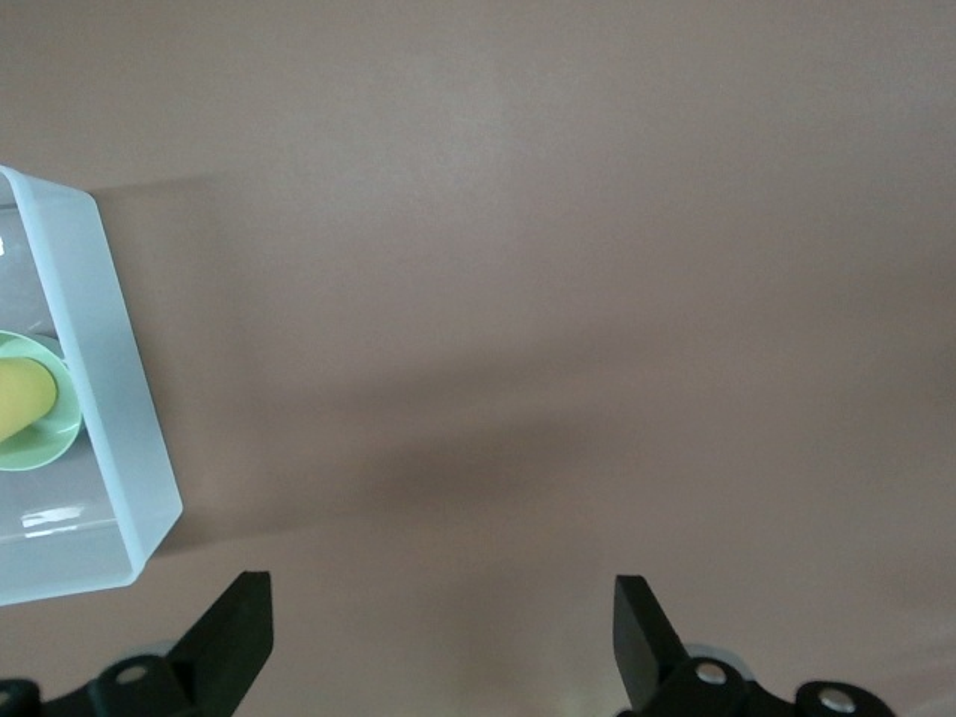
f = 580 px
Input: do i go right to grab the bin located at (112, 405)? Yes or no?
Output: no
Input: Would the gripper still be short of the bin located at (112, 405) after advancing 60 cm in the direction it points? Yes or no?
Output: no
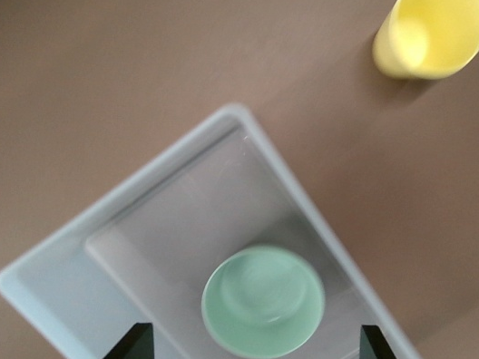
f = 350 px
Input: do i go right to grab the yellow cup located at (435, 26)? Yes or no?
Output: yes
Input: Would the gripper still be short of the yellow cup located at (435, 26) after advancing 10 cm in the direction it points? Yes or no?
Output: yes
